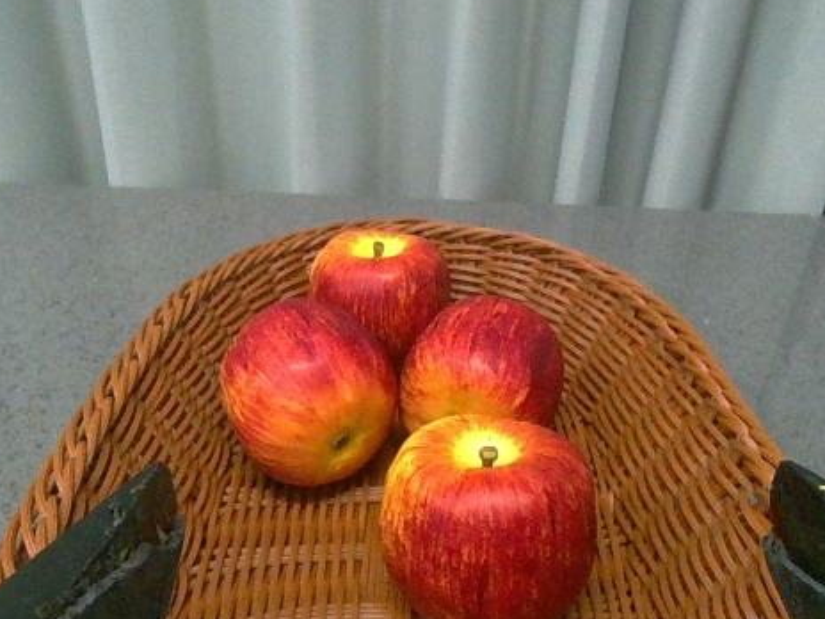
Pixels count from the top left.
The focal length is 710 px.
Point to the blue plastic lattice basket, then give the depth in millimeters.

I can't answer that: there isn't a blue plastic lattice basket in the photo.

if the hand moves 50 mm straight ahead, does it still fall short of the basket located at 665,475
True or false?

True.

